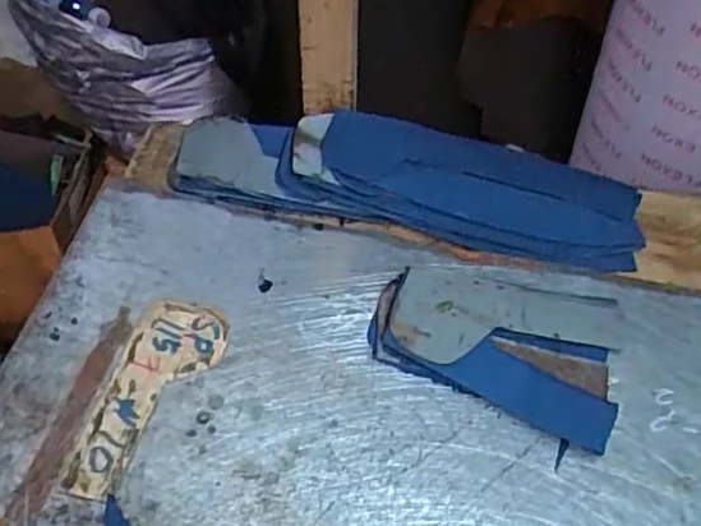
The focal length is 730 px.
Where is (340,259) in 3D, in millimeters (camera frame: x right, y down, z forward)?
(-7, -2, 484)

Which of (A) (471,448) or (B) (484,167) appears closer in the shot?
(A) (471,448)

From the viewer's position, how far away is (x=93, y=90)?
1.286m

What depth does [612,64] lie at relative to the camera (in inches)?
31.75

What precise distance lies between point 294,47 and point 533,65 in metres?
0.427

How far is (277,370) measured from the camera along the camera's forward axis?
43.5 centimetres

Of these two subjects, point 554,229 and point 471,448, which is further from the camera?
point 554,229

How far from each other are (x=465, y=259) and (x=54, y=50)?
102.4cm

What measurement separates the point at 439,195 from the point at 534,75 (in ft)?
3.032

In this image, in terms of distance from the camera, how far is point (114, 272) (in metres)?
0.475

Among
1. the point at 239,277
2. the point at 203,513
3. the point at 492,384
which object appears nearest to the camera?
the point at 203,513

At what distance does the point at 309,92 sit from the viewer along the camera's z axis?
1.745 ft

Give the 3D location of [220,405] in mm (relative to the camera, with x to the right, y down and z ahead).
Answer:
(-75, 82, 421)

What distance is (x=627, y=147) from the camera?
811 mm

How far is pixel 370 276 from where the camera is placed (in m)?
0.475

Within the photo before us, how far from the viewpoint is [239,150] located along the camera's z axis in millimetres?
525

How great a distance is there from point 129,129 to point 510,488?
1.121 meters

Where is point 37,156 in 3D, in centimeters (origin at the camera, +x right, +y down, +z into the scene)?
(-62.7, -21.4, 146.2)

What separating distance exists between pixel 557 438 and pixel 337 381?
0.129 m

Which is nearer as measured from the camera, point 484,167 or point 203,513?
point 203,513

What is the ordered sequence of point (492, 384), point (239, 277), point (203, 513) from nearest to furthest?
1. point (203, 513)
2. point (492, 384)
3. point (239, 277)

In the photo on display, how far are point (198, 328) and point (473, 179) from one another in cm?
20.5

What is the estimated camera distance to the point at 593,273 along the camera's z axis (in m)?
0.478
